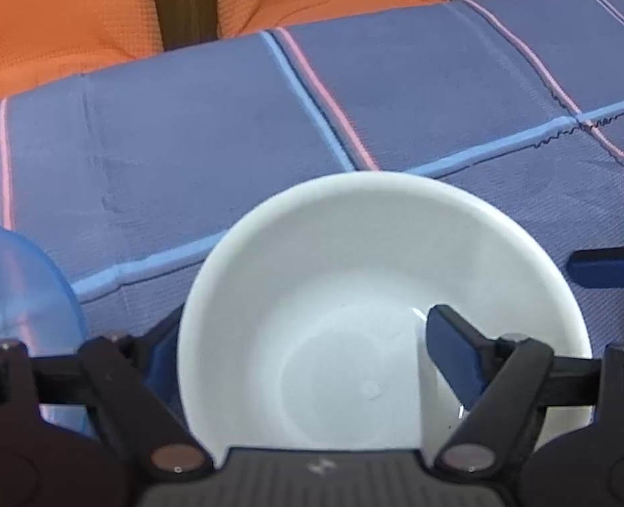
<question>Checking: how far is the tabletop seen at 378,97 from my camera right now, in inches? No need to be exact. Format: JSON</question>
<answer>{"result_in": 9}</answer>
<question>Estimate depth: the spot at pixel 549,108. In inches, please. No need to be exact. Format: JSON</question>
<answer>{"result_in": 10}</answer>
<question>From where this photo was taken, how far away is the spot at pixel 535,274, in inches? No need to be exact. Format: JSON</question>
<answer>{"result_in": 5}</answer>
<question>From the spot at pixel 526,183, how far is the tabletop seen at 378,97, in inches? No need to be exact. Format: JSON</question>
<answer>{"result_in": 3}</answer>
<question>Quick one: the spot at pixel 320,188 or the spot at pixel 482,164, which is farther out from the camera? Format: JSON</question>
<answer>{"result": "spot at pixel 482,164"}</answer>
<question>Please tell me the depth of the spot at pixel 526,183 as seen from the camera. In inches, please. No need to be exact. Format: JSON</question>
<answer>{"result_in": 9}</answer>
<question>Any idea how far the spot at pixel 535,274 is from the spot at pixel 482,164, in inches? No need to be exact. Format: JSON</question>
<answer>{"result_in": 4}</answer>
